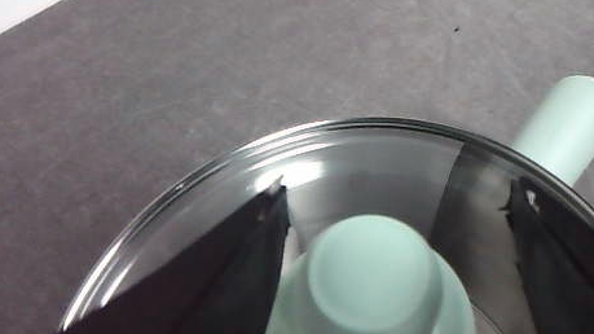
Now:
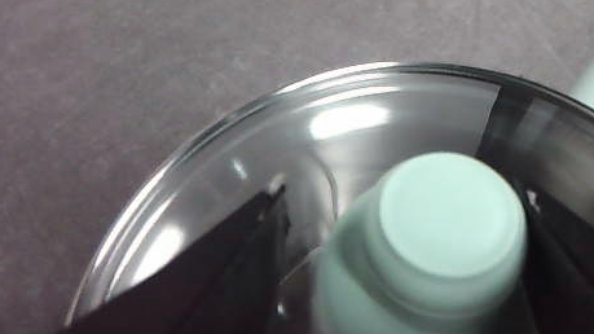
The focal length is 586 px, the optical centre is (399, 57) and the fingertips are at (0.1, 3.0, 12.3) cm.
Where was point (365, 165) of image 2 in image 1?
[324, 215]
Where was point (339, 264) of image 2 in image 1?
[277, 320]
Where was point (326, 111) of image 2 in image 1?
[284, 167]
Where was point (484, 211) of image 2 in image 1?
[399, 271]
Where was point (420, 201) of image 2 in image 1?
[343, 262]
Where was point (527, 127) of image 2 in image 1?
[476, 177]
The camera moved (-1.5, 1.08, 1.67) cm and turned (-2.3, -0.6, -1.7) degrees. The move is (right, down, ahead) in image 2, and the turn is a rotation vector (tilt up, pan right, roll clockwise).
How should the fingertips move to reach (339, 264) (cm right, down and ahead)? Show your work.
Same point in image 1: (277, 320)
Lens distortion: small
Without the rotation = (277, 320) rotated by (2.3, 0.6, 1.7) degrees = (278, 288)
Shift in x = 278 - 339 = -61 px
Pixels from centre = 278 - 399 = -121 px
Depth = (focal length × move right - pixels from centre × move ahead) / shift = (586 × (-1.5) - (-121) × 1.67) / (-61) = (-879 - (-202.07)) / (-61) = -676.93 / (-61) = 11.1 cm
Right of the camera = (x - centre x) × depth / focal length = (339 - 399) × 11.1 / 586 = -1.1 cm
Down from the camera = (y - centre y) × depth / focal length = (264 - 57) × 11.1 / 586 = 3.9 cm
Offset = (right, down, depth) - fingertips = (-1.1, 3.9, 11.1) - (0.1, 3.0, 12.3) = (-1.2, 0.9, -1.2) cm
If I closed now, would that point be between the fingertips? yes
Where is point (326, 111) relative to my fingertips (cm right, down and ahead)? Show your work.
Same point in image 1: (284, 167)
Lens distortion: small
Without the rotation = (284, 167) rotated by (2.3, 0.6, 1.7) degrees = (288, 139)
Shift in x = 288 - 326 = -38 px
Pixels from centre = 288 - 399 = -111 px
Depth = (focal length × move right - pixels from centre × move ahead) / shift = (586 × (-1.5) - (-111) × 1.67) / (-38) = (-879 - (-185.37)) / (-38) = -693.63 / (-38) = 18.3 cm
Right of the camera = (x - centre x) × depth / focal length = (326 - 399) × 18.3 / 586 = -2.3 cm
Down from the camera = (y - centre y) × depth / focal length = (111 - 57) × 18.3 / 586 = 1.7 cm
Offset = (right, down, depth) - fingertips = (-2.3, 1.7, 18.3) - (0.1, 3.0, 12.3) = (-2.4, -1.3, 6.0) cm
If I closed now, would that point be between the fingertips? no
